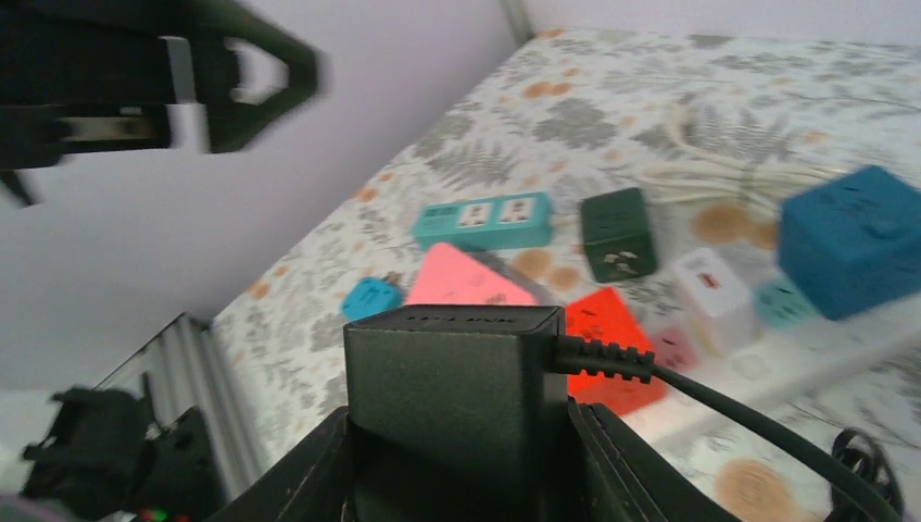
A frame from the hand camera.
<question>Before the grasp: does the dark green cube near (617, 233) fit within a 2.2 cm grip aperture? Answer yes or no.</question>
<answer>No</answer>
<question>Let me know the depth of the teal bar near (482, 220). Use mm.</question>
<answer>About 495 mm</answer>
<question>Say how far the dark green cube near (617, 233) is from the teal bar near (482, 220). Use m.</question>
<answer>About 0.161 m</answer>
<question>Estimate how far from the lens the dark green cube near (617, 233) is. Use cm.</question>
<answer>About 37.2 cm</answer>
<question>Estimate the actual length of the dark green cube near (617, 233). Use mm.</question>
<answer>About 75 mm</answer>
